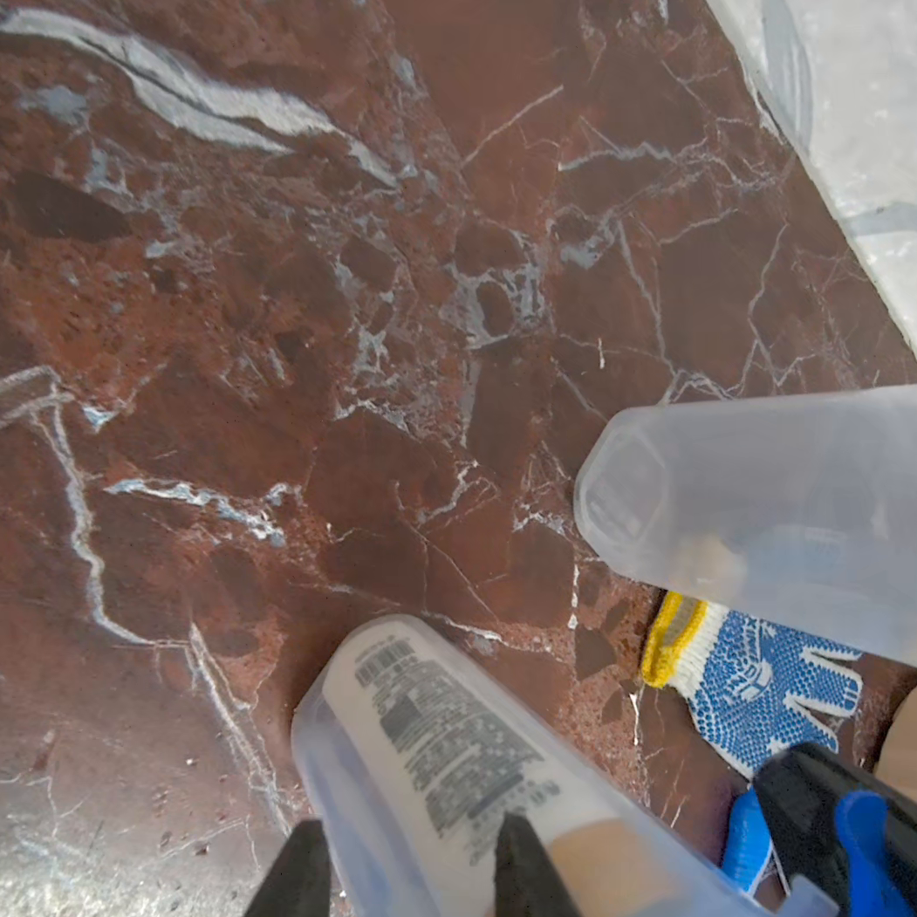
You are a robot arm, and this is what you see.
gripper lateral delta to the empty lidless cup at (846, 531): 4.8 in right
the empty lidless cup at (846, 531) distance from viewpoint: 6.4 in
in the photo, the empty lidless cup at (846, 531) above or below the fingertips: above
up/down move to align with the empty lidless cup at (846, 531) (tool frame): 0.5 in up
